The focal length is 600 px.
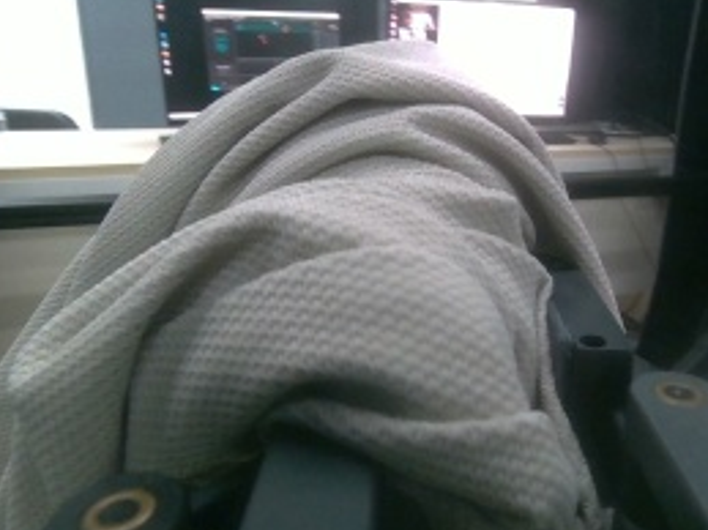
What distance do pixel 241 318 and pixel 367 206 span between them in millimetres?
21

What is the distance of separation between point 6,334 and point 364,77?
4.946 feet

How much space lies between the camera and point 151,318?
75 millimetres

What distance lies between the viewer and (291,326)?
6.8cm

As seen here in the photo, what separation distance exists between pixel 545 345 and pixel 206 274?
0.05 metres

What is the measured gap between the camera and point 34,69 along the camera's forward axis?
12.309ft

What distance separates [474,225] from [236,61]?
5.400 ft

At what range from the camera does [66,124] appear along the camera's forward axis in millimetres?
1989

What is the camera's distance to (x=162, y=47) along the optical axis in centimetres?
154.1

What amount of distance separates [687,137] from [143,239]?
1565 mm

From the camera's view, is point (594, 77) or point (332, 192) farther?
point (594, 77)

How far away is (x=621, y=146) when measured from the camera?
5.647ft

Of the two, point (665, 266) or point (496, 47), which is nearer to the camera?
point (665, 266)

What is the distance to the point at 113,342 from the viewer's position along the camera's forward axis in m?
0.07

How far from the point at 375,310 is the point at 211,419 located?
0.076 ft

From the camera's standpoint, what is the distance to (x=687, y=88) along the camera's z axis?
1.32 metres

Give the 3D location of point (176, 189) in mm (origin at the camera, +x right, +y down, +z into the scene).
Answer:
(-27, -11, 93)

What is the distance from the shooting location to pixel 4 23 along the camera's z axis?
3650mm

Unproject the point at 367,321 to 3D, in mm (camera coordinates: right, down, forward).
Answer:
(2, 6, 66)

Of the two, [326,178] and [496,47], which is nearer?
[326,178]

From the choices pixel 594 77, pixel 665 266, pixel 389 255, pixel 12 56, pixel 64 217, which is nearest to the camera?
pixel 389 255

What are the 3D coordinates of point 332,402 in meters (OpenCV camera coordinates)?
(-0.002, 0.016, 0.067)

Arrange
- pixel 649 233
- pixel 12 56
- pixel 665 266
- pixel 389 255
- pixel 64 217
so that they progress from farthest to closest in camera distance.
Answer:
pixel 12 56 → pixel 649 233 → pixel 665 266 → pixel 64 217 → pixel 389 255
